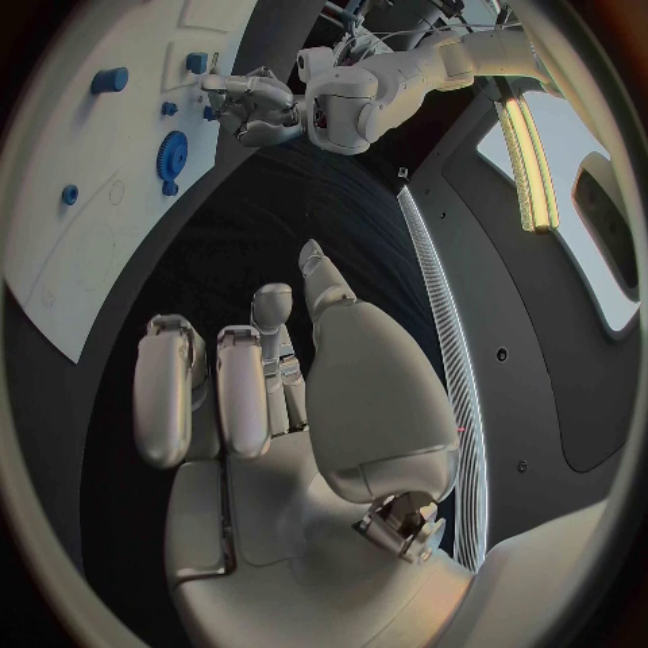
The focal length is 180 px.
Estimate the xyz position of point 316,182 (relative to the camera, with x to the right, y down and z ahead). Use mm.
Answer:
(-21, -987, 1406)

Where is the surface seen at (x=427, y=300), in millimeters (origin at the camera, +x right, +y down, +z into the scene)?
(1110, -199, 1674)

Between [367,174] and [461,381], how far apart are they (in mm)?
2437

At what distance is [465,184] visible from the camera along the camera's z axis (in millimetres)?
1445

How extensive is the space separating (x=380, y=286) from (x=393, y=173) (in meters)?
2.21

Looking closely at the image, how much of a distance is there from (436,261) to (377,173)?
5.397 feet

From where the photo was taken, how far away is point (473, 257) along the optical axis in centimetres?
127.0

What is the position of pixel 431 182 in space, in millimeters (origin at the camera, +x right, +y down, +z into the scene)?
(1563, -1581, 1962)

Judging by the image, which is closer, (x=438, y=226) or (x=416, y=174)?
(x=438, y=226)

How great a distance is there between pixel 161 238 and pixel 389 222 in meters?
2.18

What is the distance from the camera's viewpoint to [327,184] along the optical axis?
150.3cm

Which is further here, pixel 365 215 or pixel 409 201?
pixel 409 201

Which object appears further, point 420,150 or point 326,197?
point 420,150

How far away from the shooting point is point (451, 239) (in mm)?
1531

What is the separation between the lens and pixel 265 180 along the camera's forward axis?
1.06 meters

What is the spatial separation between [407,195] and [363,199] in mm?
1207

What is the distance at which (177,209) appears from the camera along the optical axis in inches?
10.48

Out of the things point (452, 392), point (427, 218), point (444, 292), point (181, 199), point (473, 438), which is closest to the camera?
point (181, 199)

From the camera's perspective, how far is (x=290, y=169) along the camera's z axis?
128.4cm

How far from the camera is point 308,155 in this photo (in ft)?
5.11

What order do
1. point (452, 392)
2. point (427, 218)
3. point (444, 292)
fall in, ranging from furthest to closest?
point (427, 218), point (444, 292), point (452, 392)

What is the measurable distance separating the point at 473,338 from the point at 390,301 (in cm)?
73.6

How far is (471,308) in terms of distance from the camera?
47.43 inches
